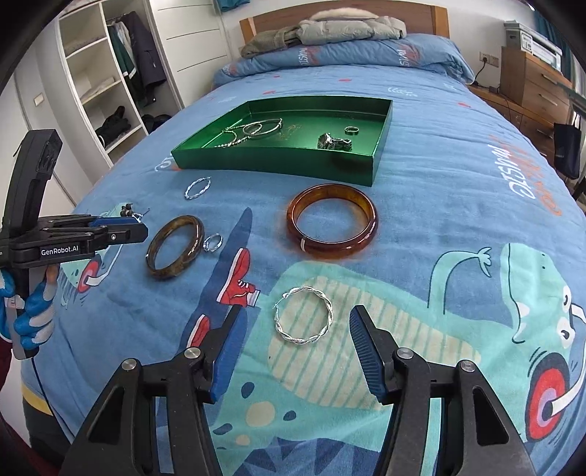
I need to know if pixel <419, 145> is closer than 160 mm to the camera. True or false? False
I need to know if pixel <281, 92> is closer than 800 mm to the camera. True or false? True
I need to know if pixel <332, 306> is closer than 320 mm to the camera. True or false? True
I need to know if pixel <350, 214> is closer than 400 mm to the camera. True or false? True
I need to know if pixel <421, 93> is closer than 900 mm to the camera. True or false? True
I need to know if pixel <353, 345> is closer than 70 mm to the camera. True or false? False
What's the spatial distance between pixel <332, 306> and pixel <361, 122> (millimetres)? 295 mm
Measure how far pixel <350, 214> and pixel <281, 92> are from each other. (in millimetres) 549 mm
